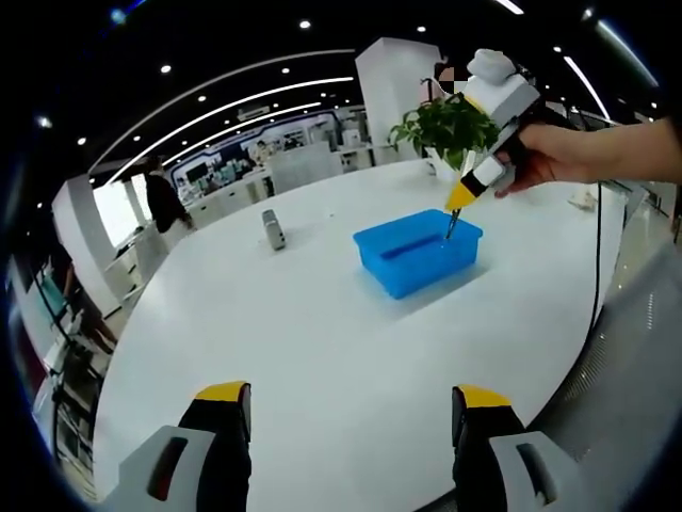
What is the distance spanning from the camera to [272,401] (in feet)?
0.66

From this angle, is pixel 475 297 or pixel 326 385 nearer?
pixel 326 385

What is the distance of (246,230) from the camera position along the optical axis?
66.8cm

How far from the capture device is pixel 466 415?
2.80 inches

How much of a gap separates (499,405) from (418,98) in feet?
11.59

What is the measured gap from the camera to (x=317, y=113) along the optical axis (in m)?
4.34

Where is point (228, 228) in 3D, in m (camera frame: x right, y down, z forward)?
(-0.474, -0.180, 0.750)

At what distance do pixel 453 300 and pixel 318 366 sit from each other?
7.30 inches

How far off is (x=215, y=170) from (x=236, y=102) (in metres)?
1.79

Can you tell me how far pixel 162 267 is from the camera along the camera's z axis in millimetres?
634

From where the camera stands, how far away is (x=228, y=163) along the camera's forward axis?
13.966 ft

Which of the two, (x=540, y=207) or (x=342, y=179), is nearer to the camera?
(x=540, y=207)

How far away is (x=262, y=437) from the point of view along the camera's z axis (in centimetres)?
16.7

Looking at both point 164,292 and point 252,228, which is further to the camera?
point 252,228

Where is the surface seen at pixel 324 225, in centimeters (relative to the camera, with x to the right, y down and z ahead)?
(-7.1, -12.5, 54.5)

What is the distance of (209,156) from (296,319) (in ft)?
18.98

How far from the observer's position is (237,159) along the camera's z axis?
428.8 cm
